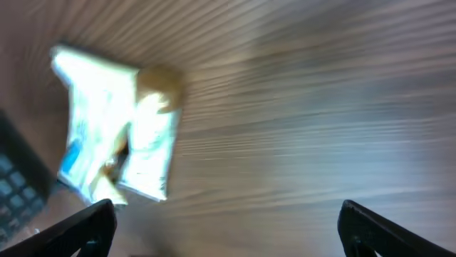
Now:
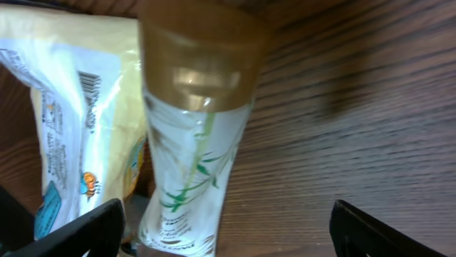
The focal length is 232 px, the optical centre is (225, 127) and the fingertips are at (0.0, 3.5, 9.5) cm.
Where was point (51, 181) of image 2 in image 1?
[76, 138]
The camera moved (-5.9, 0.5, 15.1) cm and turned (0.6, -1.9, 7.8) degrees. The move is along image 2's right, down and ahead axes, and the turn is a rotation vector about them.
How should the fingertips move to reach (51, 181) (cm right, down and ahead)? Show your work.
Same point in image 1: (76, 138)
Lens distortion: small
Without the rotation = (76, 138) rotated by (-0.6, 1.9, -7.8) degrees = (89, 159)
Parallax in x = 89 - 51 = 38 px
Pixels from centre = 89 - 225 = -136 px
Depth = (focal length · move right - pixels from centre · move ahead) / parallax = (232 · (-5.9) - (-136) · 15.1) / 38 = (-1368.8 - (-2053.6)) / 38 = 684.8 / 38 = 18.0 cm
Right of the camera ≈ -13.7 cm
Down from the camera ≈ 4.2 cm
Offset = (right, down, depth) - fingertips = (-13.7, 4.2, 18.0) - (0.0, 3.5, 9.5) = (-13.7, 0.7, 8.5) cm
Between the fingers? no
